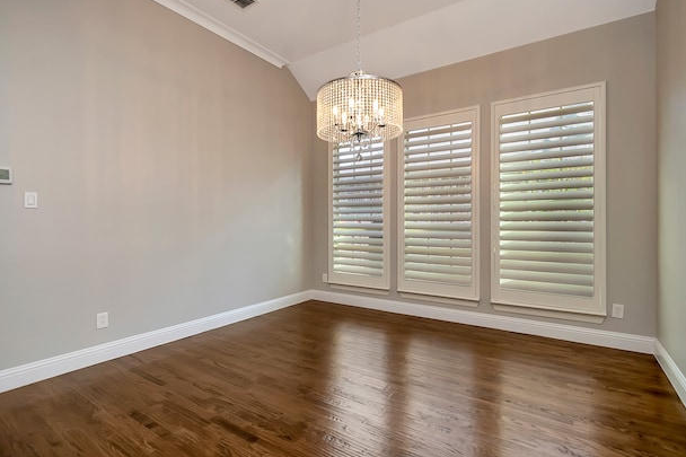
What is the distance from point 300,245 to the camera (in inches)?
184

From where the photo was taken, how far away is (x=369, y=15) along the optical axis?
3.33 m

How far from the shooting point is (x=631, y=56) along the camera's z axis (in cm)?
284

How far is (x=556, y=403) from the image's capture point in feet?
6.76

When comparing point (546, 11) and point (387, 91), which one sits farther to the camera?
point (546, 11)

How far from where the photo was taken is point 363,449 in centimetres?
164

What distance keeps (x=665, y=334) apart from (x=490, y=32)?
297 cm

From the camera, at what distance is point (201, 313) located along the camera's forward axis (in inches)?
135

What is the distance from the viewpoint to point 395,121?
2569 mm

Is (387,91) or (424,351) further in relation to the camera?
(424,351)

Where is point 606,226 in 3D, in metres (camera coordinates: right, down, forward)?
(2.29, -0.02, 2.93)

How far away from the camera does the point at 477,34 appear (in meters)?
3.33

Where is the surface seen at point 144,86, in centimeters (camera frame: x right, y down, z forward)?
(-175, -126, 296)

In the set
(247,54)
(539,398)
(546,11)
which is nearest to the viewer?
(539,398)

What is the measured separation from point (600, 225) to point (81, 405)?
4.11 metres

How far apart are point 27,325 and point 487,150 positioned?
415 cm

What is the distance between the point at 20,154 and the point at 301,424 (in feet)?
8.48

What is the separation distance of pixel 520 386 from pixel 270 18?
3.90m

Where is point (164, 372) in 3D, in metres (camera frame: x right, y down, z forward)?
(-1.34, 1.08, 2.50)

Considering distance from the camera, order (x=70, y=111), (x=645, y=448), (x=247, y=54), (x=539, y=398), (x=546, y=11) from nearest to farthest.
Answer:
(x=645, y=448) → (x=539, y=398) → (x=70, y=111) → (x=546, y=11) → (x=247, y=54)

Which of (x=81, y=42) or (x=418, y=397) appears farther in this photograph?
(x=81, y=42)

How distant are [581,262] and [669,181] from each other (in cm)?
92

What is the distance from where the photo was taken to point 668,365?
2346 mm
